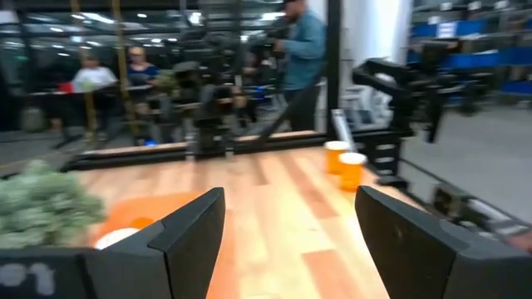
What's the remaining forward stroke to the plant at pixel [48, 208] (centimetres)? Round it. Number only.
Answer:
16
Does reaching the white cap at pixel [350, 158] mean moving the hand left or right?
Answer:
right
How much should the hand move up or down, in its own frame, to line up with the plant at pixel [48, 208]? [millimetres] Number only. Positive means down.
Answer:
104
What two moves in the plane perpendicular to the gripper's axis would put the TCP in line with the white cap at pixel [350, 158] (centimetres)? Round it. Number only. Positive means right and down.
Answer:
15, 13
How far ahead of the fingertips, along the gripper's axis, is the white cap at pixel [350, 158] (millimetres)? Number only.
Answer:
397
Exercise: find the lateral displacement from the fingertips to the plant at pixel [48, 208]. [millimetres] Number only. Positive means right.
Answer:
-255
